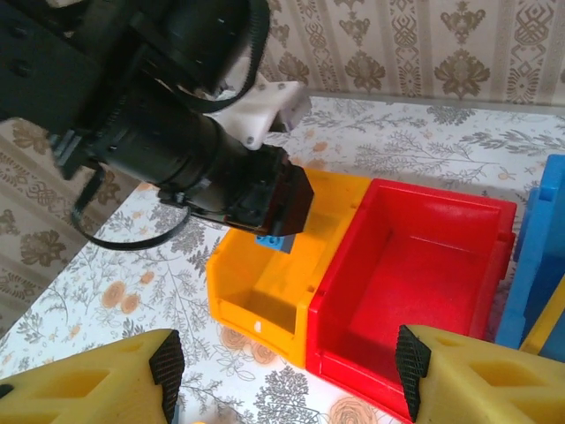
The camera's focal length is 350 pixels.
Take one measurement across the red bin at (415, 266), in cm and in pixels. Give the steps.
True size ≈ 18.3 cm
Edge pixels: (358, 396), (459, 194)
Apparent size = sqrt((459 - 358)^2 + (396 - 194)^2) = 226 px
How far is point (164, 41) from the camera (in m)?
0.167
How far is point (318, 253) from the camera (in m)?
0.393
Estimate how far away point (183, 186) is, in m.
0.216
